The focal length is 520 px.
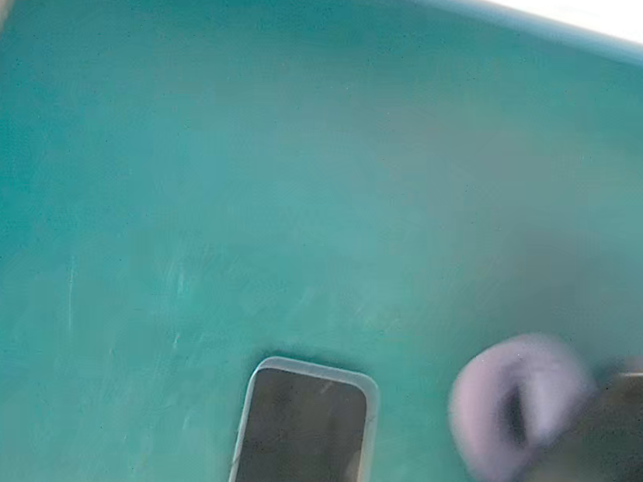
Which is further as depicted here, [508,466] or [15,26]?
[15,26]

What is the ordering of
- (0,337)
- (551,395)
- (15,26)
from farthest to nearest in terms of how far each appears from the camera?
(15,26)
(551,395)
(0,337)

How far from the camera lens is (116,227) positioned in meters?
0.324

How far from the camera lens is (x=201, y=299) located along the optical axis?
318 millimetres

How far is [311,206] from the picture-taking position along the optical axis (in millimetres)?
340

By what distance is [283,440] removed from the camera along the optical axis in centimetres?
29.7

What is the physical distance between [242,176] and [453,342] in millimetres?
166

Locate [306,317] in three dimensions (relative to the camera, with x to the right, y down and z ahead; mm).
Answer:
(-10, 44, 321)

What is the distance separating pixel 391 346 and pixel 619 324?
15.1 cm

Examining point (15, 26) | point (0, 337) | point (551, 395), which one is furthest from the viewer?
point (15, 26)

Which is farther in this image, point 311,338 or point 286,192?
point 286,192

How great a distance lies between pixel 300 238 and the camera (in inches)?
13.13

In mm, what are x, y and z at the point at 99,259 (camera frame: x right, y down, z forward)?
(-136, 11, 318)

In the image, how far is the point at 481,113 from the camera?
370mm

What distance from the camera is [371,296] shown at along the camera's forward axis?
1.078 ft

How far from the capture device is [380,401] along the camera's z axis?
1.028 feet

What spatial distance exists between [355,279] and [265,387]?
82 mm

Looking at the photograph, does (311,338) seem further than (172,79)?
No

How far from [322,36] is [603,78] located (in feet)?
0.696

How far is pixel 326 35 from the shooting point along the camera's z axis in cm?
37.4

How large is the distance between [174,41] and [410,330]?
0.244 meters

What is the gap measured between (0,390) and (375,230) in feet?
0.775

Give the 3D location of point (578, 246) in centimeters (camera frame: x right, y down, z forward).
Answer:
(17.2, 0.4, 35.1)
